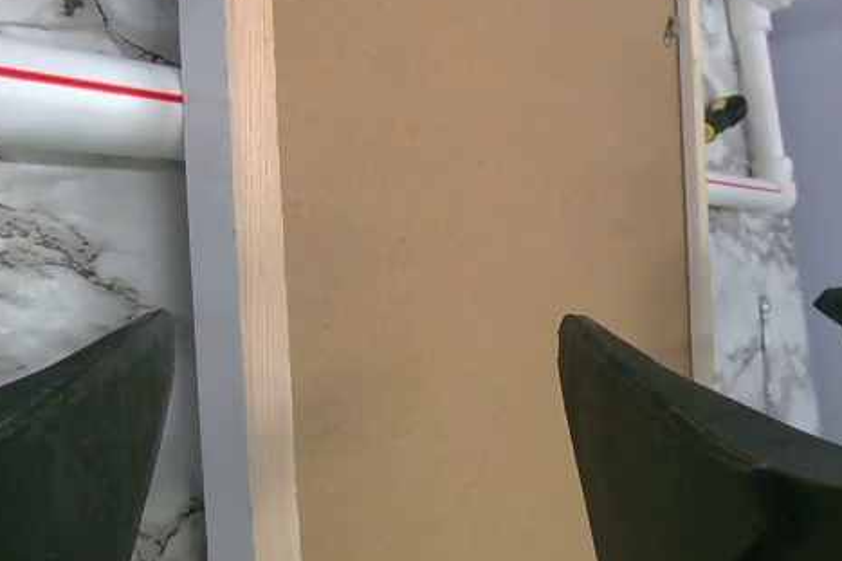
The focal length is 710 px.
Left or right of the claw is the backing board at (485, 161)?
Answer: Right
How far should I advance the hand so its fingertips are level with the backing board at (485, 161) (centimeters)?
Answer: Around 11.0 centimeters
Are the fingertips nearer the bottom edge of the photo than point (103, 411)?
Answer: No
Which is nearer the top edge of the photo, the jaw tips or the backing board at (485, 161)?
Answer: The backing board at (485, 161)
